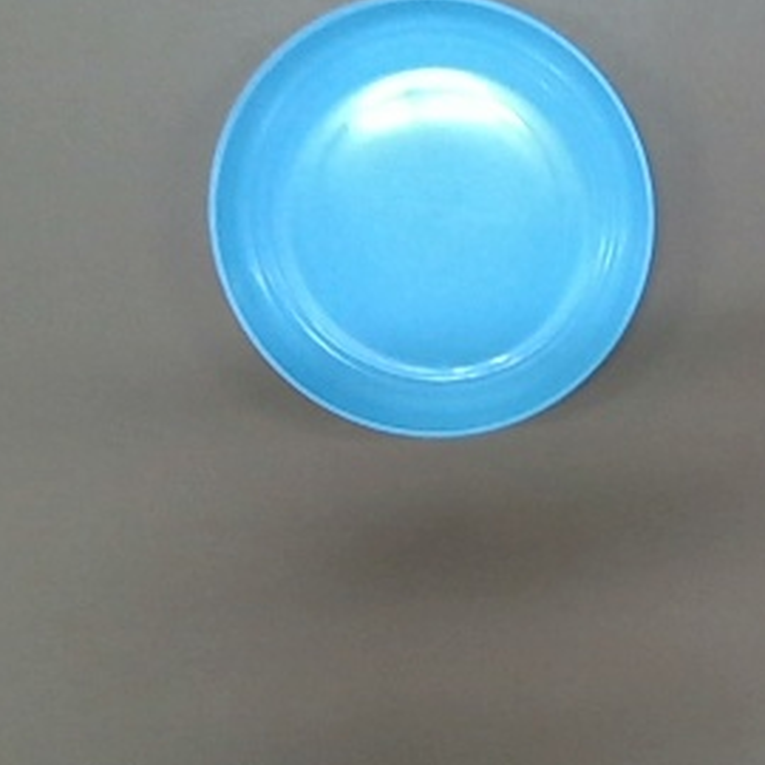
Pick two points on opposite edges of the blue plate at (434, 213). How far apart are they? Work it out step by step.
Actual span ≈ 20.0 cm
Opposite edges: (208, 215), (655, 215)
Span in pixels = 655 - 208 = 447 px
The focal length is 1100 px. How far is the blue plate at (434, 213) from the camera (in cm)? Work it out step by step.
Depth = focal length × actual span / span in pixels = 1100 × 20.0 / 447 = 49.2 cm
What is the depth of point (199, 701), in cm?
56.5
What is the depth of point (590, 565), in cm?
55.5
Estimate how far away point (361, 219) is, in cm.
50.6
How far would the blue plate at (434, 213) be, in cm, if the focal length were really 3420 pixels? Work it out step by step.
Depth = focal length × actual span / span in pixels = 3420 × 20.0 / 447 = 153.0 cm
